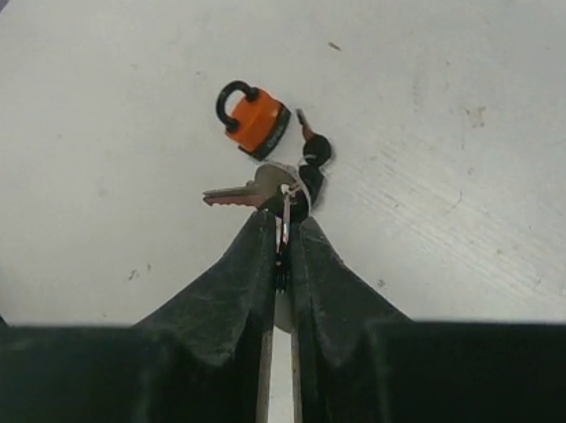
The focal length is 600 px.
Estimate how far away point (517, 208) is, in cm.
36.8
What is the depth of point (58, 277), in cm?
49.9
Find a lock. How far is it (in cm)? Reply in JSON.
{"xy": [256, 123], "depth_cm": 42.7}
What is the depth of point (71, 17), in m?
0.61
